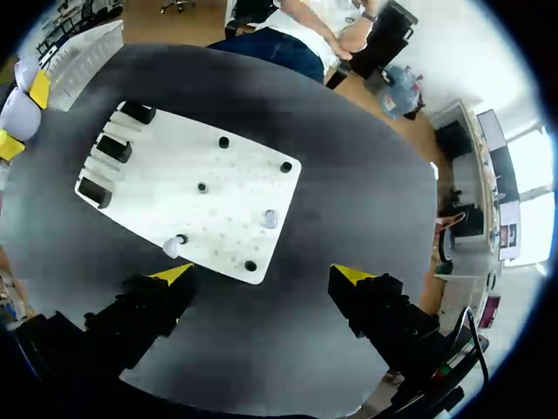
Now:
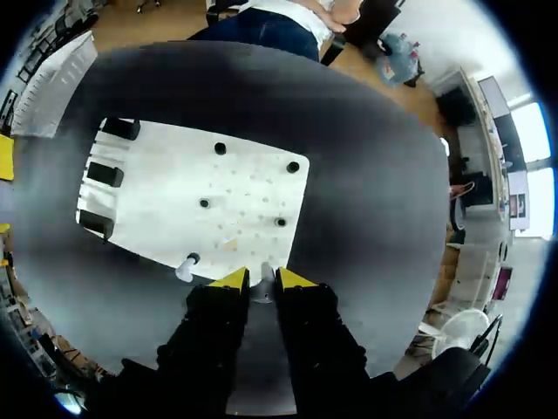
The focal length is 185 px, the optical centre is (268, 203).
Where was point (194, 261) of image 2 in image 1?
[182, 241]
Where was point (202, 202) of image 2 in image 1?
[200, 185]
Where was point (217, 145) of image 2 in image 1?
[222, 139]
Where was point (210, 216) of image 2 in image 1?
[204, 201]
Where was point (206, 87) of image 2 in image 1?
[219, 90]
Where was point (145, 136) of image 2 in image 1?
[158, 122]
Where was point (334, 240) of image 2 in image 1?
[318, 242]
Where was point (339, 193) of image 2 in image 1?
[326, 199]
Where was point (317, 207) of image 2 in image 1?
[304, 209]
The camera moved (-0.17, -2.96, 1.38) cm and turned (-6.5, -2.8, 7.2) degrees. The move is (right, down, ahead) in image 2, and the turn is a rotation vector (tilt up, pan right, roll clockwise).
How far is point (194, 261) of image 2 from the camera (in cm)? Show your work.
Same point in image 1: (182, 241)
Lens distortion: too large to triangulate
Estimated depth ≈ 16.9 cm
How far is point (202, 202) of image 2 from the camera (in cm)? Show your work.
Same point in image 1: (200, 185)
Lens distortion: small
With the camera's turn undone = (200, 185) rotated by (6.5, 2.8, -7.2) degrees = (206, 172)
Shift in y = 172 - 202 = -30 px
Pixels from centre = 172 - 203 = -31 px
Depth = (focal length · move down - pixels from centre · move ahead) / shift = (185 · (-2.96) - (-31) · 1.38) / (-30) = (-547.6 - (-42.78)) / (-30) = -504.82 / (-30) = 16.8 cm
